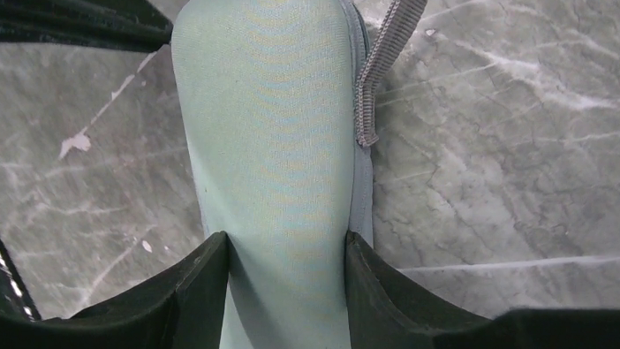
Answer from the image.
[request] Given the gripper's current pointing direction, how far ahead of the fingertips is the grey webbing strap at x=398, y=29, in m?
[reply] Approximately 0.05 m.
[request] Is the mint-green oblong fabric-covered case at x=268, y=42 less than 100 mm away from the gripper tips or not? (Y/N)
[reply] Y.
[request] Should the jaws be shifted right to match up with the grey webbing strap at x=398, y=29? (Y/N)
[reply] Y.
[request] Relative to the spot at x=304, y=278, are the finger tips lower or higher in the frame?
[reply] Higher.
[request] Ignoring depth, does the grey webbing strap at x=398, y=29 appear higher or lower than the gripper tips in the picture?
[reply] Higher.
